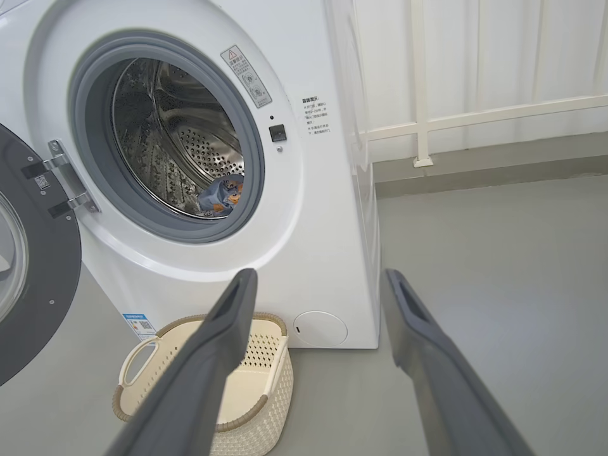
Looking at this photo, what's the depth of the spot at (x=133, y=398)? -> That's 500 mm.
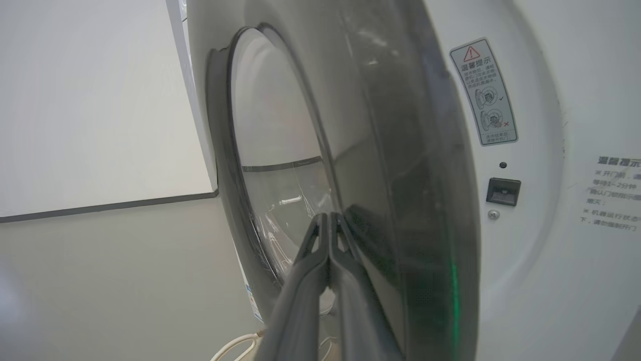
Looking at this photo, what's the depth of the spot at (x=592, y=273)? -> That's 148 mm.
